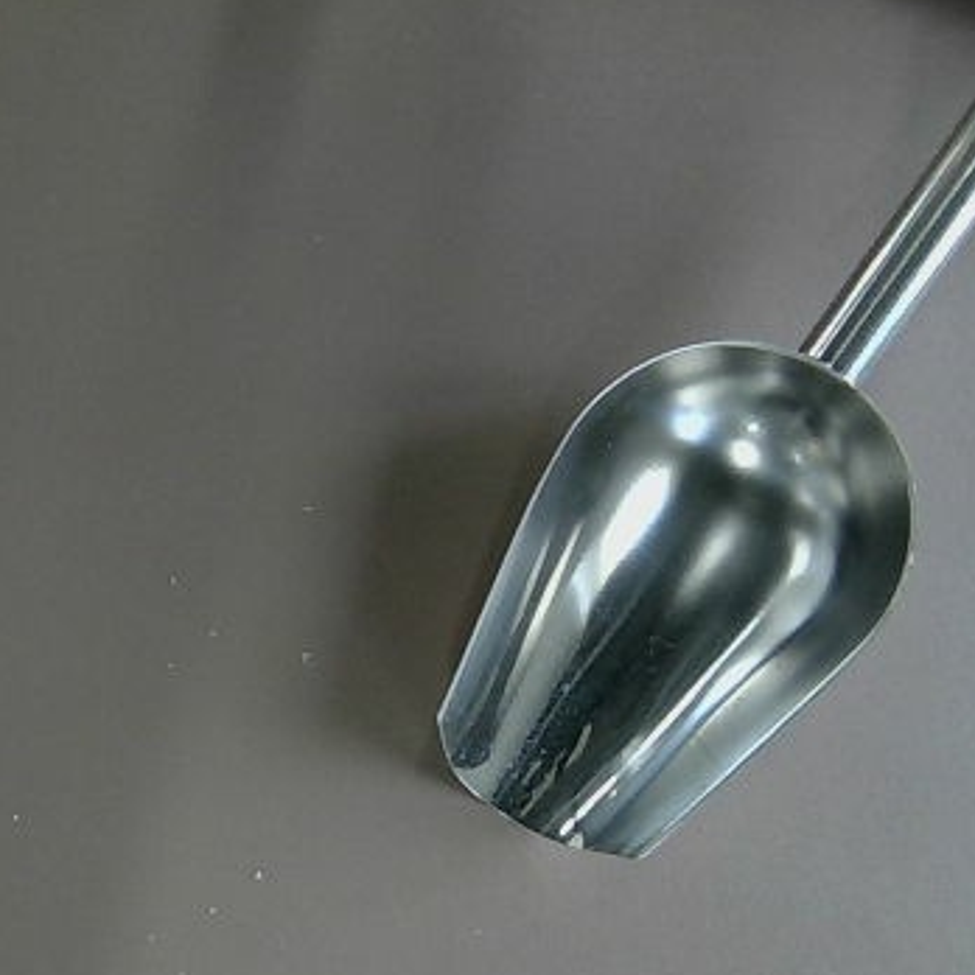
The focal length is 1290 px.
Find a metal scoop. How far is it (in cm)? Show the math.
Location: (707, 556)
Edge pixels: (638, 367), (909, 508)
Apparent size = √((909 − 638)² + (508 − 367)²) = 305 px
Real size ≈ 7.9 cm
Distance from the camera = focal length × real size / apparent size = 1290 × 7.9 / 305 = 33.4 cm
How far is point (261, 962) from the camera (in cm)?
36.7
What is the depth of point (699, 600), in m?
0.353
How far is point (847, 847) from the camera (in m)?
0.378
